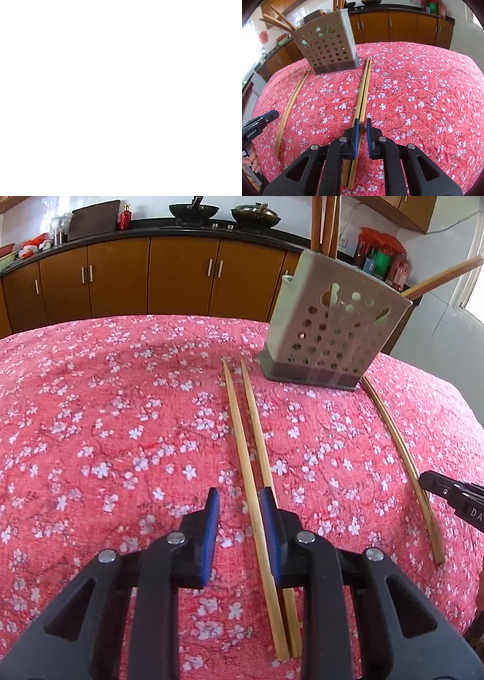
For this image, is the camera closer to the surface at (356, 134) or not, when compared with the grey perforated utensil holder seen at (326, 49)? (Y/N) Y.
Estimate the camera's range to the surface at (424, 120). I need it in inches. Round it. 5
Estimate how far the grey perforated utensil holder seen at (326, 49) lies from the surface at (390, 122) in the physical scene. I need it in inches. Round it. 8
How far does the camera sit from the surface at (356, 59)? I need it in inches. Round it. 8
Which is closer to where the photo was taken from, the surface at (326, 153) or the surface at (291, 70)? surface at (326, 153)
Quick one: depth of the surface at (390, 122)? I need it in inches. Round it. 5
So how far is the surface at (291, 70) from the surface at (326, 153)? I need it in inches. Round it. 17
